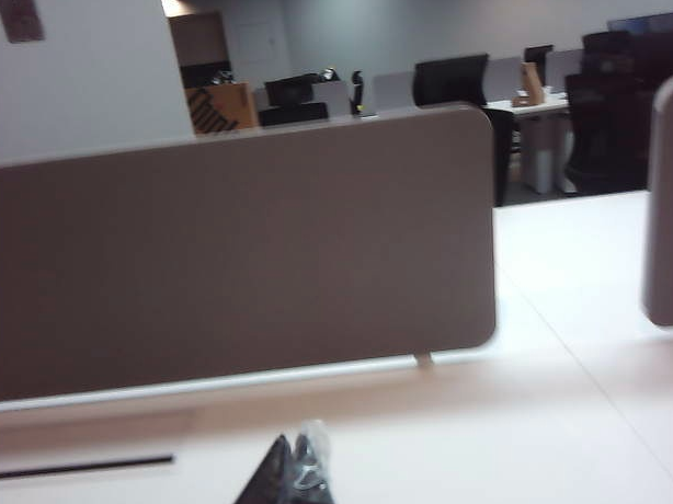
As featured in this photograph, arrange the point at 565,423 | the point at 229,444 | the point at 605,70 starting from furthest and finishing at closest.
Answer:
the point at 605,70, the point at 229,444, the point at 565,423

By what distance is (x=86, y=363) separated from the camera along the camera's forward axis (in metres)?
0.684

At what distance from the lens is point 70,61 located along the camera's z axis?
188.1 centimetres

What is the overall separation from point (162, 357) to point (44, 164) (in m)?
0.282

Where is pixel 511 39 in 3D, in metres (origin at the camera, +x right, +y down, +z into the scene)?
(1.683, -2.042, 4.795)

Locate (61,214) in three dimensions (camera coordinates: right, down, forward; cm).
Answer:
(-32.9, -4.5, 60.5)

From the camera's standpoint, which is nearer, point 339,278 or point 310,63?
point 339,278

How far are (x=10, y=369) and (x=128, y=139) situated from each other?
1588mm

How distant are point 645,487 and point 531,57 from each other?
387.2cm

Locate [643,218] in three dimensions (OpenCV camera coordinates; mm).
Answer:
(704, -77, 1137)

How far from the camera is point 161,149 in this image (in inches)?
22.69

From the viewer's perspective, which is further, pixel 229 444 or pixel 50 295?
pixel 50 295

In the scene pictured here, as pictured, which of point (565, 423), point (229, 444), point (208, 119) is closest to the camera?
point (565, 423)

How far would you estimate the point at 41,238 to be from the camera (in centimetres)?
61.7

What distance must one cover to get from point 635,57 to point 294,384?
8.389ft

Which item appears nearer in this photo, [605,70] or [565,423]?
[565,423]

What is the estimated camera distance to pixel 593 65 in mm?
2641

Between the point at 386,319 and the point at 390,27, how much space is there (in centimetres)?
478.5

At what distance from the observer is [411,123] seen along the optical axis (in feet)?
1.845

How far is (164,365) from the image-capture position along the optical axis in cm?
68.5

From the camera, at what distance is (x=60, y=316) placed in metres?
0.656

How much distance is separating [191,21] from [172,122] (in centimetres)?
326.0

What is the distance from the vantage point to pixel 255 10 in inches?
193.78
